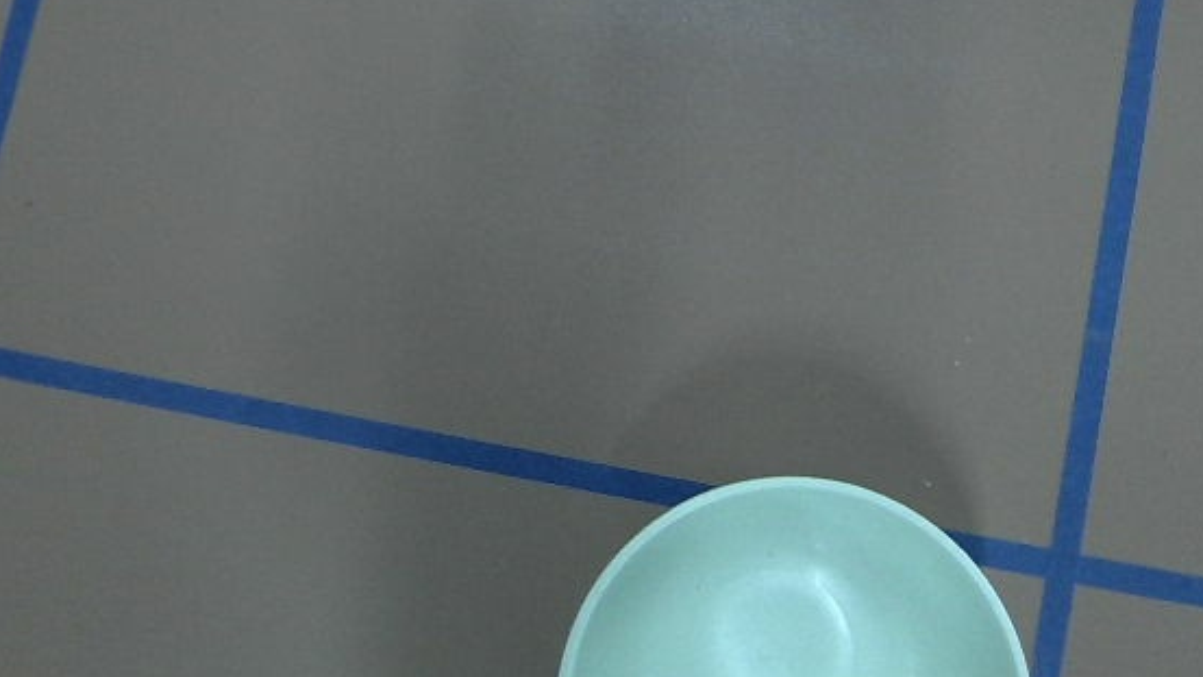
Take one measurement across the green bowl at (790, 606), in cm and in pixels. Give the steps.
Physical size ≈ 12.0 cm
Edge pixels: (584, 606), (1001, 606)
Size in pixels = 1001 - 584 = 417 px
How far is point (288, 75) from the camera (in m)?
0.364
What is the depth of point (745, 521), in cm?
31.2
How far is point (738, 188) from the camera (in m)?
0.357
